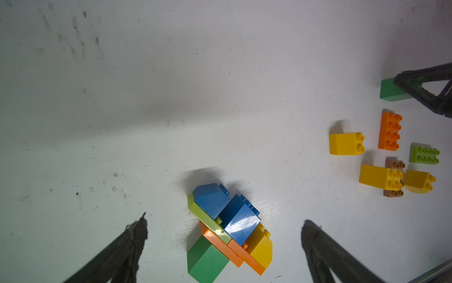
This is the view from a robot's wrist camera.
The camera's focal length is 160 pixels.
<question>Is the joined bricks @ 228,228's center x pixel coordinate less than the loose bricks @ 390,131's?</question>
<answer>yes</answer>
<question>When passing the green brick @ 389,91 over to the joined bricks @ 228,228, does the object travel leftward in the photo?</question>
<answer>yes</answer>
<question>If you faced the camera, which of your ears, left or right, would be nearer to the loose bricks @ 390,131?</question>
<answer>left</answer>
<question>A helper must lay a rope straight from the camera to one object. Which requires the shortest rope, the joined bricks @ 228,228 or the loose bricks @ 390,131?</question>
<answer>the joined bricks</answer>
<question>Scanning upward from the bottom edge of the image, which of the joined bricks @ 228,228 or the green brick @ 389,91 do you hit last?</question>
<answer>the green brick</answer>
